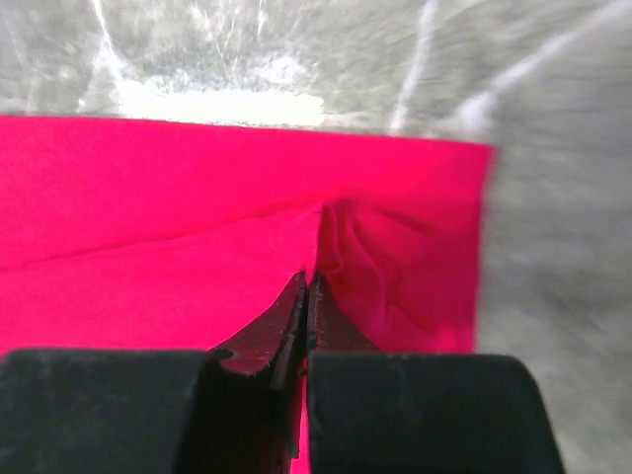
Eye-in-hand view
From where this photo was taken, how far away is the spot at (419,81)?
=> Depth: 148 millimeters.
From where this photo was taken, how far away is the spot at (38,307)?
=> Depth: 194 millimeters.
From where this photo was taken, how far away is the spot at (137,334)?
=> Depth: 190 millimeters.
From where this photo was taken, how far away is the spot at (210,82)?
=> Depth: 161 millimeters.
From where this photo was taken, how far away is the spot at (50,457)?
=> Depth: 29 millimeters.
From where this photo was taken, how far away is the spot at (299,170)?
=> Depth: 162 millimeters.
